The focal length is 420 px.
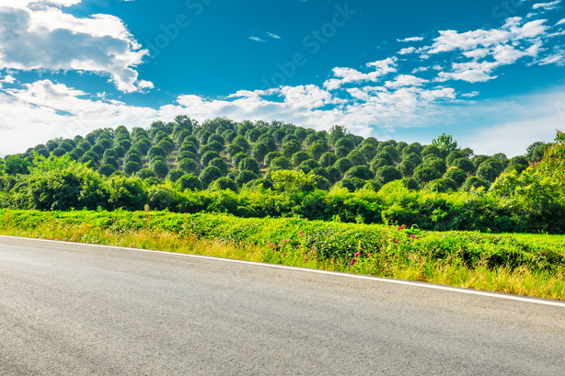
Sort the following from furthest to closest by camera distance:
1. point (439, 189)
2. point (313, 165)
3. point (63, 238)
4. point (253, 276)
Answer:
1. point (313, 165)
2. point (439, 189)
3. point (63, 238)
4. point (253, 276)

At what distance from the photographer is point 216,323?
14.2 ft

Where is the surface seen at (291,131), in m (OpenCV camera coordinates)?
(1.10, -8.55, 65.72)

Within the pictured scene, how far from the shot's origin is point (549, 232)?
25955mm

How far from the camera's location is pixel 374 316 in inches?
182

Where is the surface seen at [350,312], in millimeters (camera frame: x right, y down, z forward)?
(738, 1393, 4775)

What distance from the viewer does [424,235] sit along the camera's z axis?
7458mm

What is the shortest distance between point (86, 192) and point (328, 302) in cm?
1732

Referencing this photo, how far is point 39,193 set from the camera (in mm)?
18948

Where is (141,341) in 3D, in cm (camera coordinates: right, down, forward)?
(-133, 144, 378)

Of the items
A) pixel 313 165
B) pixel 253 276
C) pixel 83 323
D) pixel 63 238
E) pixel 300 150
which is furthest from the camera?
pixel 300 150

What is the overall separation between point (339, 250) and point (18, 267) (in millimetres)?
5842

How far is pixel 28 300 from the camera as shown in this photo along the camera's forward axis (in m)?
5.07

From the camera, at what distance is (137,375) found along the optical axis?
3.11 metres

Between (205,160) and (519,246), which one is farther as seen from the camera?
(205,160)

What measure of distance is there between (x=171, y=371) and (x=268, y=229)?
6.05 m

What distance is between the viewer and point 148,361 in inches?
132

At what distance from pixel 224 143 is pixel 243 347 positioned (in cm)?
5966

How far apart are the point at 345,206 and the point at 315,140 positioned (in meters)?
40.0

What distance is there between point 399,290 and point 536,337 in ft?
5.71

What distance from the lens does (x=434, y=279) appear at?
6.33 meters

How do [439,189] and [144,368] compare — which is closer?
[144,368]
